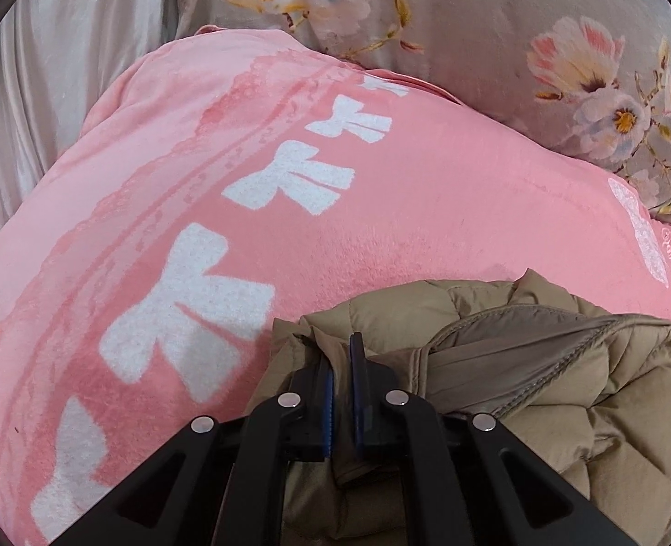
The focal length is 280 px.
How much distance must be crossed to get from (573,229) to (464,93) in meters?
0.328

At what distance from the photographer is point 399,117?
1.118 feet

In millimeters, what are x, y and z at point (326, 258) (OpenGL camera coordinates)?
(-6, 10, -188)

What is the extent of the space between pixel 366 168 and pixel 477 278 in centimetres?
14.9

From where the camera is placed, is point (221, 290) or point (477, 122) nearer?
point (221, 290)

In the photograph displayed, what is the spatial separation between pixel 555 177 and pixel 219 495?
48.3 centimetres

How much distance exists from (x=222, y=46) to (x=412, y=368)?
1.640 feet

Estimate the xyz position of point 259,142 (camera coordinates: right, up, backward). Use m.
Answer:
(-0.084, 0.142, -0.276)

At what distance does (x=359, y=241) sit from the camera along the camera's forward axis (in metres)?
0.202

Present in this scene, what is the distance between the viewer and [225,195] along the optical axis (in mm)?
215

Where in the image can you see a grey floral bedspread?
[547,65]

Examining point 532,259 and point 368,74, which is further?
point 368,74

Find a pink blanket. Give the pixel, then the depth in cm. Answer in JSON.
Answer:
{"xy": [387, 212], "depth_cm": 22.9}

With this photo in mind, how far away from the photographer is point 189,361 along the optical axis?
13.2 centimetres

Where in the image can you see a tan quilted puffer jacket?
[570, 395]

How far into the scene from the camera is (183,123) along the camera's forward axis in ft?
0.929

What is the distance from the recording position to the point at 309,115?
32.2 cm

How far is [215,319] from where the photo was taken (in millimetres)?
149

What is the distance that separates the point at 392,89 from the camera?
381 mm

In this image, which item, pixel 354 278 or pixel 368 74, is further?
pixel 368 74
